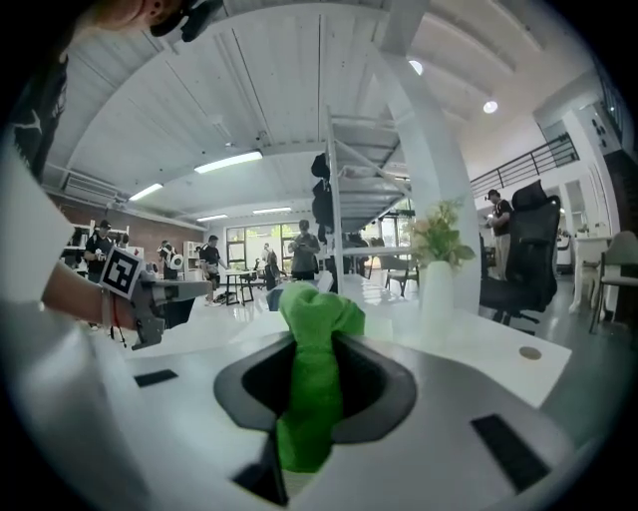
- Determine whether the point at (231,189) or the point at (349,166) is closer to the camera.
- The point at (349,166).
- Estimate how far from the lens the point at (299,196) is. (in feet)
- 14 ft.
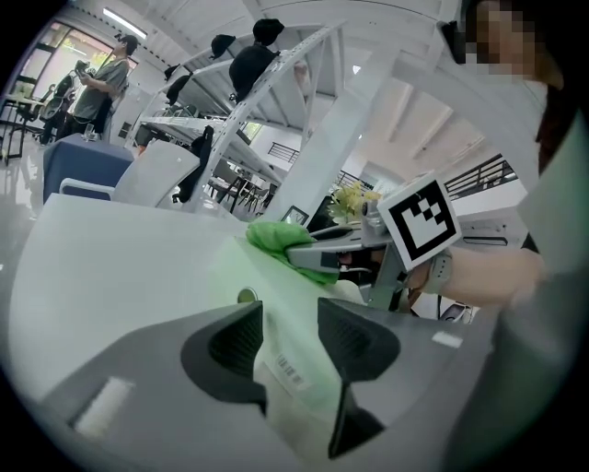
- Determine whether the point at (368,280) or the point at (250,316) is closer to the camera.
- The point at (250,316).
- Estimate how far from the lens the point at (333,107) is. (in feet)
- 2 ft.
